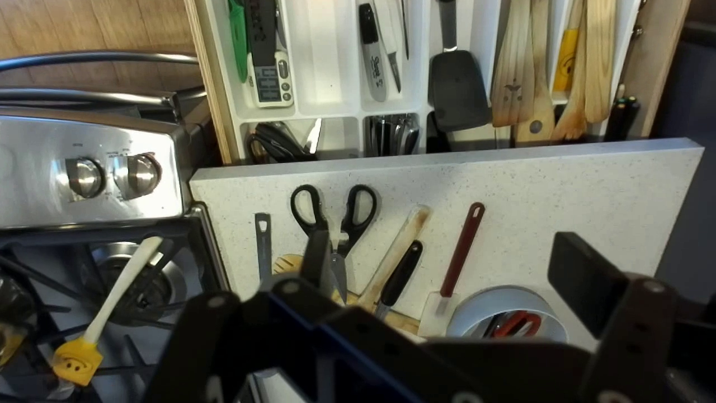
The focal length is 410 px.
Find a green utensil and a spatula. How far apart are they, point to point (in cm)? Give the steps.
Green utensil: at (237, 23), depth: about 56.8 cm
Spatula: at (78, 357), depth: about 54.4 cm
Difference in the image plane: about 49.7 cm
Depth difference = 56.8 - 54.4 = 2.4 cm
Distance = sqrt(difference in the image plane^2 + depth difference^2) = sqrt(49.7^2 + 2.4^2) = 49.8 cm
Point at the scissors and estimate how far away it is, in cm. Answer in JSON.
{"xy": [354, 228], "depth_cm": 56.3}
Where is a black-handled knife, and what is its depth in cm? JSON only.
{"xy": [404, 270], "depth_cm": 60.8}
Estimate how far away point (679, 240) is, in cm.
59.0
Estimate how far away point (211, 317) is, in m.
0.101
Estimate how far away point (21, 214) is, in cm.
52.6
